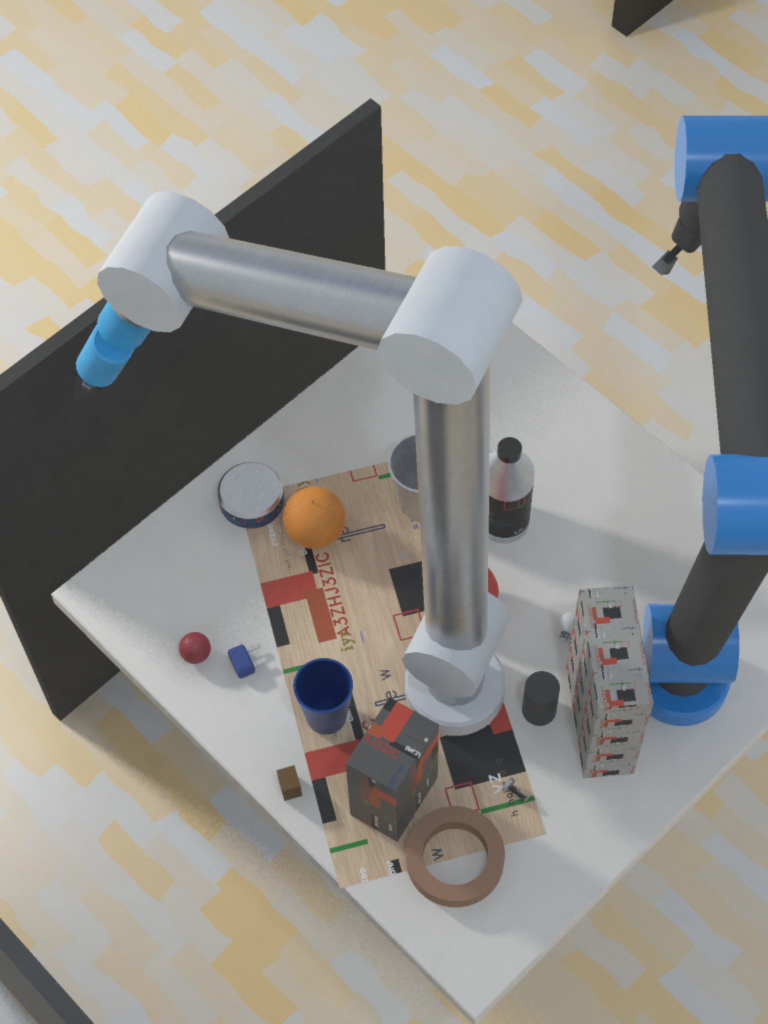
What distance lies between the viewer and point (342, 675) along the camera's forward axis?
2161 mm

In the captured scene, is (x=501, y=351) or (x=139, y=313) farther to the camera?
(x=501, y=351)

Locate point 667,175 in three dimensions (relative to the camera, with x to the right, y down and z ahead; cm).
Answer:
(53.8, -63.9, 344.1)

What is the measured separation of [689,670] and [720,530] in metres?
0.494

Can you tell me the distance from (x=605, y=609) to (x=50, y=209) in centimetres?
177.5

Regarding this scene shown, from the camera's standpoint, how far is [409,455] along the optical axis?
2.323 m

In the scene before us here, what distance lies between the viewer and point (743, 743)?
2.188 metres

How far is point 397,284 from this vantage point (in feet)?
5.168

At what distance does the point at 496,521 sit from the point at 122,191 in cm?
146.4

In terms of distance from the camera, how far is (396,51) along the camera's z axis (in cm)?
360.9

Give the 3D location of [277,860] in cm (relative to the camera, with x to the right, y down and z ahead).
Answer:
(-16.4, 53.6, 278.8)

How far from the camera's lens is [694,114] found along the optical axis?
3.514 m

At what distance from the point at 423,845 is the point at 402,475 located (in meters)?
0.494

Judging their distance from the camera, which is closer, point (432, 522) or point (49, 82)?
point (432, 522)

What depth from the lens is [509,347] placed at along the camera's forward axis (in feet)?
8.135

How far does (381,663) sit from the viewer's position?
2.248 m

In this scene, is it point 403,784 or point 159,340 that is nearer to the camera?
point 403,784

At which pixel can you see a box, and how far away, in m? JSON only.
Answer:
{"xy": [608, 681], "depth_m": 2.000}
